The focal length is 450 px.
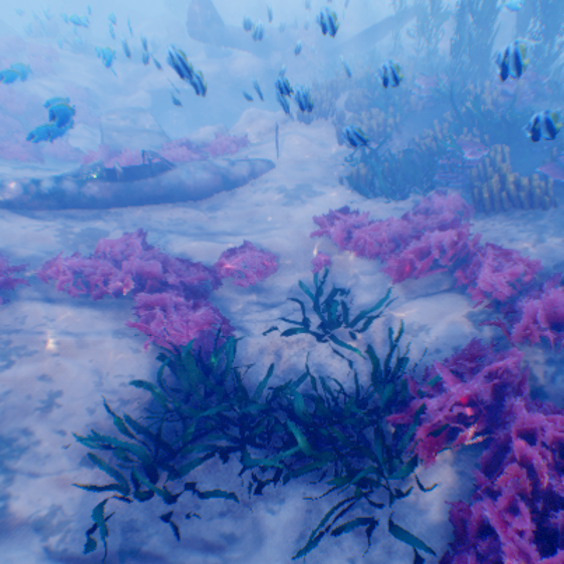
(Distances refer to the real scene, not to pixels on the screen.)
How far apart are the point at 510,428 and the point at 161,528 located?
393 cm

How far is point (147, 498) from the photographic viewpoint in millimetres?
5026

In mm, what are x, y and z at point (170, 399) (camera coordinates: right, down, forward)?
(-1562, 1672, 6184)

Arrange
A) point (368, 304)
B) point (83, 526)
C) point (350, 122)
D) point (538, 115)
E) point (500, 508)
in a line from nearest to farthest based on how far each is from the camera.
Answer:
point (500, 508) < point (83, 526) < point (538, 115) < point (368, 304) < point (350, 122)

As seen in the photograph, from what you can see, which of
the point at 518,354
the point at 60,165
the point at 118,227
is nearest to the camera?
the point at 518,354

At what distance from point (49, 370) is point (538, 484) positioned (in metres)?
6.48

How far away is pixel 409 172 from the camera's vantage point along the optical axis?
36.9 feet

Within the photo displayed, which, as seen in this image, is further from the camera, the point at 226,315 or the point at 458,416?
the point at 226,315

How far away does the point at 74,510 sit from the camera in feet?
16.1

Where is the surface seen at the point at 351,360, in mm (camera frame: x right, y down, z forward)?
(1042, 1188, 6533)

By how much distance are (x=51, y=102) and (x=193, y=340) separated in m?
6.64

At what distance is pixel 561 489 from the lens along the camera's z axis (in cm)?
403

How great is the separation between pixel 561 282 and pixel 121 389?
6639 millimetres

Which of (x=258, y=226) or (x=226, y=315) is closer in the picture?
(x=226, y=315)

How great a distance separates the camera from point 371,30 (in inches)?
860

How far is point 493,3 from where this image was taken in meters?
13.0

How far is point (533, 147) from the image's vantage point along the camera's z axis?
36.4ft

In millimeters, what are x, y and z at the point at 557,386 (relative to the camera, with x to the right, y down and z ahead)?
(3319, 1280, 5213)

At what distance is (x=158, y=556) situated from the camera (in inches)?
178

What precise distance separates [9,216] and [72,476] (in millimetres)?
6848

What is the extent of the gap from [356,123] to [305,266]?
23.3ft

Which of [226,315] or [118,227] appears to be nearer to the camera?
[226,315]

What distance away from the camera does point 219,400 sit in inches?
218
